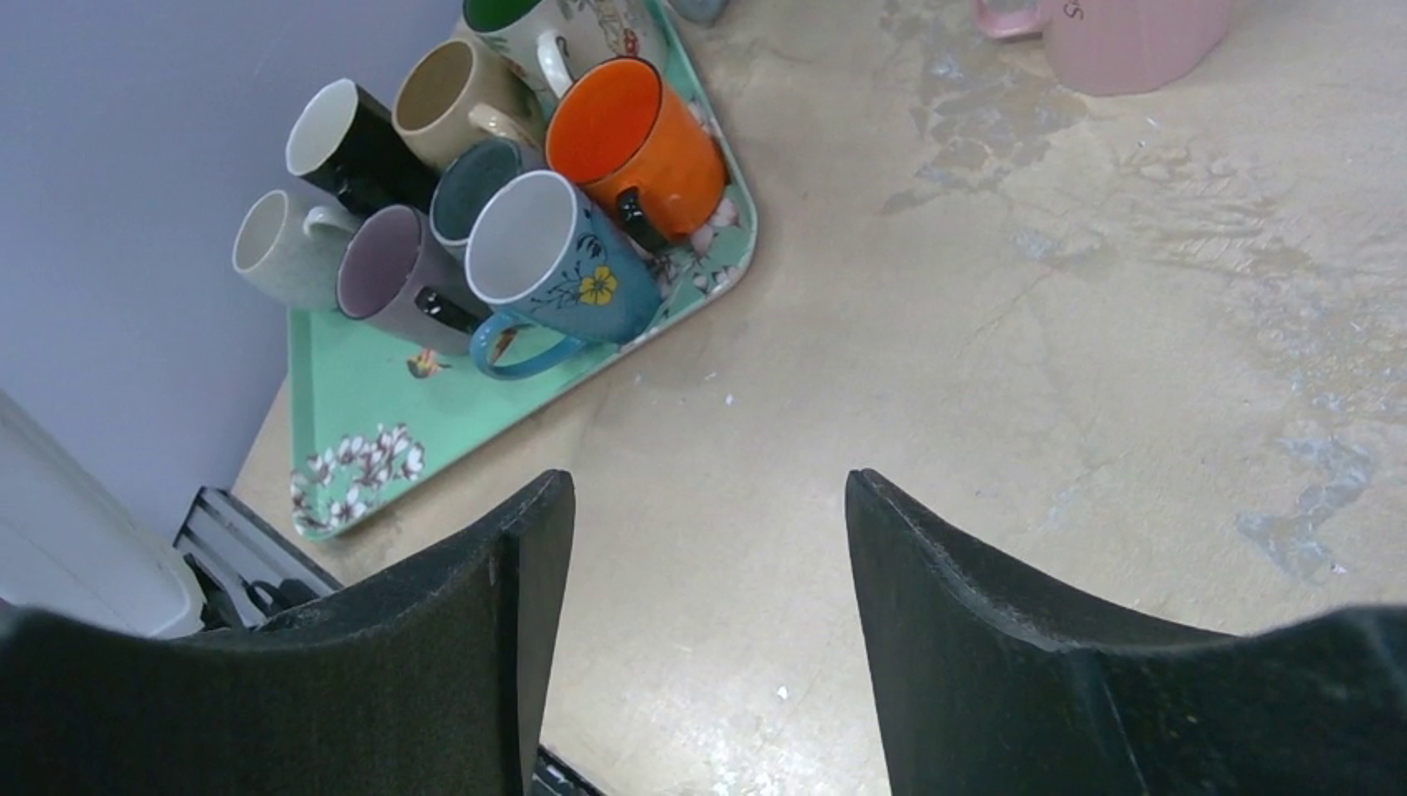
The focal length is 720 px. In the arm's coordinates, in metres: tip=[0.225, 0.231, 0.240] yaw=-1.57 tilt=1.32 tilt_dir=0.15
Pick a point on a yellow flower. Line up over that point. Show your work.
Yellow flower: at (598, 286)
Spot straight below the gripper: (959, 604)
Gap right in the image ≈ -0.160 m
Gap up in the image ≈ 0.174 m
Image right, in the arm's axes = (cos(yaw), sin(yaw)) = (cos(-1.57), sin(-1.57)) = (0.001, -1.000)
Image up, in the arm's axes = (-sin(yaw), cos(yaw)) = (1.000, 0.001)
Move = gap right × image right + gap up × image up = -0.160 × (0.001, -1.000) + 0.174 × (1.000, 0.001) = (0.174, 0.160) m
New position = tip + move = (0.225, 0.231) + (0.174, 0.160) = (0.399, 0.391) m
Distance to move = √(0.174² + 0.160²) = 0.236 m
Lined up before the move (within 0.02 m)? 0.236 ≥ 0.02, so no
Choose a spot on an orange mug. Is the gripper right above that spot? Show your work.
Orange mug: at (632, 148)
Spot straight below the gripper: (959, 604)
Gap right in the image ≈ -0.141 m
Gap up in the image ≈ 0.264 m
Image right, in the arm's axes = (cos(yaw), sin(yaw)) = (cos(-1.57), sin(-1.57)) = (0.001, -1.000)
Image up, in the arm's axes = (-sin(yaw), cos(yaw)) = (1.000, 0.001)
Move = gap right × image right + gap up × image up = -0.141 × (0.001, -1.000) + 0.264 × (1.000, 0.001) = (0.264, 0.141) m
New position = tip + move = (0.225, 0.231) + (0.264, 0.141) = (0.489, 0.372) m
Distance to move = √(0.264² + 0.141²) = 0.299 m
Lined up (within 0.02 m)? 0.299 ≥ 0.02, so no
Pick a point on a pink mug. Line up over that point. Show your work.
Pink mug: at (1125, 45)
Spot straight below the gripper: (959, 604)
Gap right in the image ≈ 0.117 m
Gap up in the image ≈ 0.247 m
Image right, in the arm's axes = (cos(yaw), sin(yaw)) = (cos(-1.57), sin(-1.57)) = (0.001, -1.000)
Image up, in the arm's axes = (-sin(yaw), cos(yaw)) = (1.000, 0.001)
Move = gap right × image right + gap up × image up = 0.117 × (0.001, -1.000) + 0.247 × (1.000, 0.001) = (0.247, -0.117) m
New position = tip + move = (0.225, 0.231) + (0.247, -0.117) = (0.472, 0.114) m
Distance to move = √(0.247² + (-0.117)²) = 0.273 m
Lined up before the move (within 0.02 m)? 0.273 ≥ 0.02, so no
